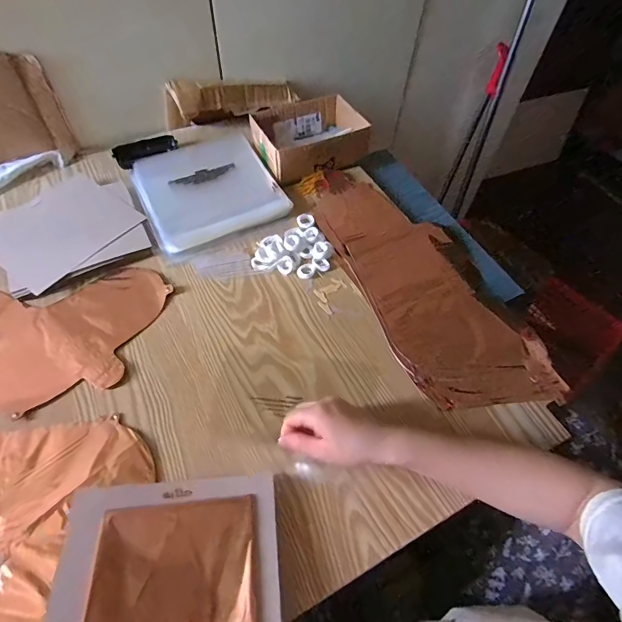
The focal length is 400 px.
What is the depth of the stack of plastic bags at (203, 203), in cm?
68.1
